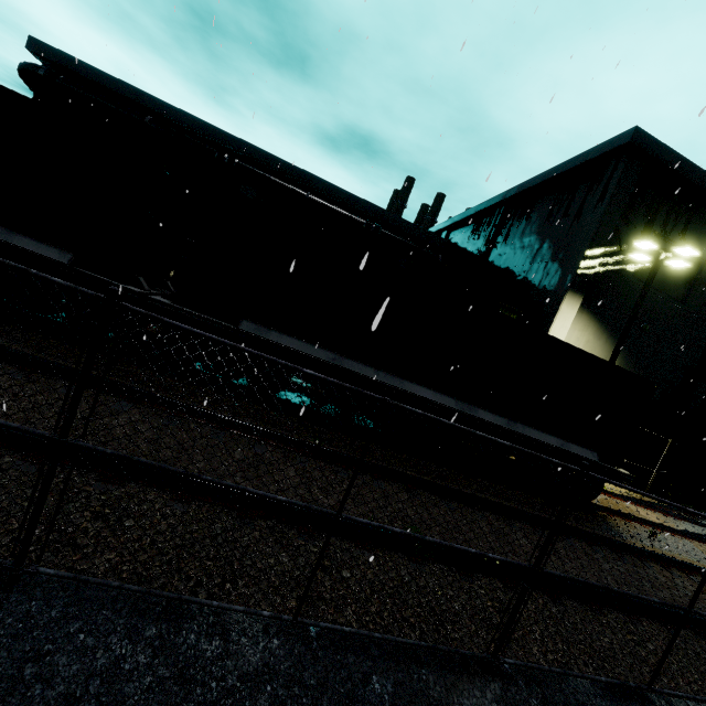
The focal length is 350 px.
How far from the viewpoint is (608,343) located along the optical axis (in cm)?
1872

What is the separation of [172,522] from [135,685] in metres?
1.30

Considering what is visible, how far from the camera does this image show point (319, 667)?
287 centimetres

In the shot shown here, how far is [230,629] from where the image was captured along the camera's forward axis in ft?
9.32

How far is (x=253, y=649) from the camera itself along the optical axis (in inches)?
110

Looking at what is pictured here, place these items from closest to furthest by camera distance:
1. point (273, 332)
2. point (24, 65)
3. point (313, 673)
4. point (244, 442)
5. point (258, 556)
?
1. point (313, 673)
2. point (258, 556)
3. point (244, 442)
4. point (273, 332)
5. point (24, 65)

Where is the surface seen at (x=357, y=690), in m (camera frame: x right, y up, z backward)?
(0.04, -2.72, -2.85)

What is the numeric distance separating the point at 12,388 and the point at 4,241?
3777 millimetres

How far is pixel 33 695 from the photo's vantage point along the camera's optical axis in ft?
7.01

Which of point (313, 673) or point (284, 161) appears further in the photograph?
point (284, 161)

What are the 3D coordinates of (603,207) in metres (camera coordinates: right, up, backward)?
(12.10, 6.99, -17.02)

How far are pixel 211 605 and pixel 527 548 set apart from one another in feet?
18.0

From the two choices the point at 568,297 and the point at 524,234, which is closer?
the point at 568,297

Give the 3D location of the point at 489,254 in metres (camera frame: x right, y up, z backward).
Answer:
(10.35, 7.50, -26.83)

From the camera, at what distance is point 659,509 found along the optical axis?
14.1 meters

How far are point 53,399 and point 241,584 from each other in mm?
3751

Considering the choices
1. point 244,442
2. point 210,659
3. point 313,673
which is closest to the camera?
point 210,659

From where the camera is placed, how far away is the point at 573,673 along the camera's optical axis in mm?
3662

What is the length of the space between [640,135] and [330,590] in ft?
72.7

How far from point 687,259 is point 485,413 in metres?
12.3

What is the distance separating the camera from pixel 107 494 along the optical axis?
347 centimetres

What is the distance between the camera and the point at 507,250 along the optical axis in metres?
24.7
